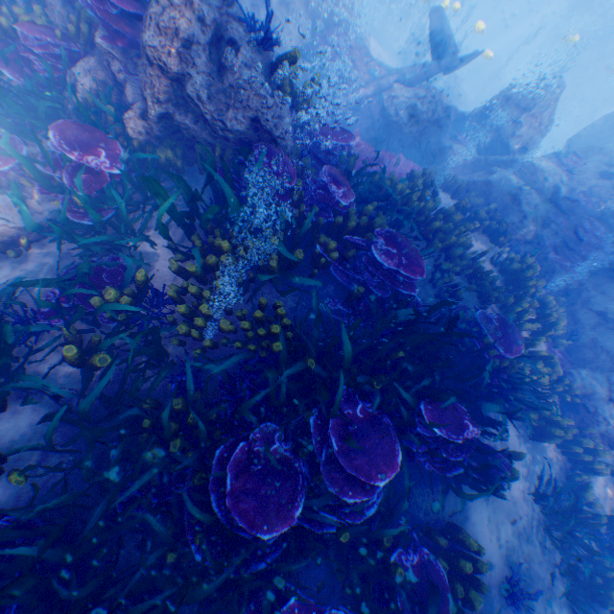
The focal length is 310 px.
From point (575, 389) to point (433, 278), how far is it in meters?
4.81

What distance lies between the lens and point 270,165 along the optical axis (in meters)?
4.67

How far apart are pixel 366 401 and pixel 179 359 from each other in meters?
2.65

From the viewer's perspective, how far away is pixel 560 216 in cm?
1105

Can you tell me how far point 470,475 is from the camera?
4.52 metres

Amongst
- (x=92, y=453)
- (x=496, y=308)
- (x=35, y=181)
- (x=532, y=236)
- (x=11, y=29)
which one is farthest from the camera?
(x=532, y=236)

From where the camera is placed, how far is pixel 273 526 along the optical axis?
10.8ft

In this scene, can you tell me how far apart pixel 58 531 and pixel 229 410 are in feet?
6.50

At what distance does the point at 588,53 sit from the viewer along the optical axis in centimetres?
3161

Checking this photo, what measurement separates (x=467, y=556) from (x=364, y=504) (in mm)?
2064

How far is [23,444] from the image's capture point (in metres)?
3.52

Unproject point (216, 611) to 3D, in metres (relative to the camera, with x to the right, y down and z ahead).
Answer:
(-1.02, 3.43, 3.45)

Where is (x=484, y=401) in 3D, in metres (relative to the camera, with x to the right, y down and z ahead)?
(2.96, 1.57, 5.11)

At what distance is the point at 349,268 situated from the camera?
5.17 meters

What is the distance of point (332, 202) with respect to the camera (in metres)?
5.22

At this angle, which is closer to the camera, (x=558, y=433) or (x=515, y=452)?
(x=515, y=452)

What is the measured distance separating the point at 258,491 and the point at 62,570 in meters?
2.09

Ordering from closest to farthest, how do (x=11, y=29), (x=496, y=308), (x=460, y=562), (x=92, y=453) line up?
(x=92, y=453) → (x=460, y=562) → (x=11, y=29) → (x=496, y=308)

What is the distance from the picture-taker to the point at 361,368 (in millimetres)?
4586

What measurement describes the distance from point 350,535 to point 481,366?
327cm

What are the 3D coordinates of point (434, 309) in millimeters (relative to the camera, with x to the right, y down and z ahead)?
(1889, 36, 4562)

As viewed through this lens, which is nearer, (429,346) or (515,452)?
(429,346)

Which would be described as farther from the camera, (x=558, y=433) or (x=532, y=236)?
(x=532, y=236)
